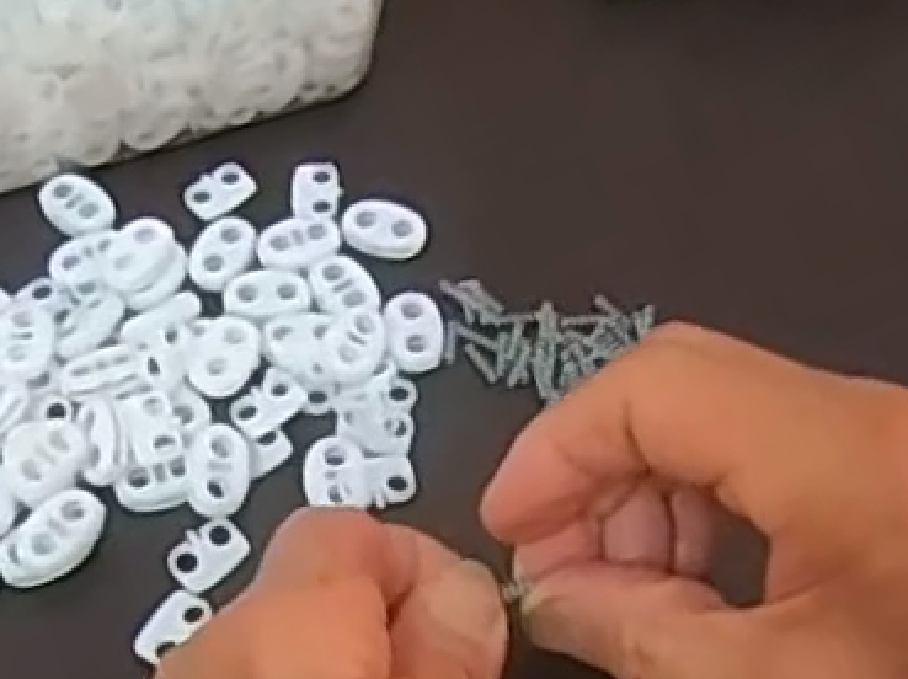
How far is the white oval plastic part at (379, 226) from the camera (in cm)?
38.2
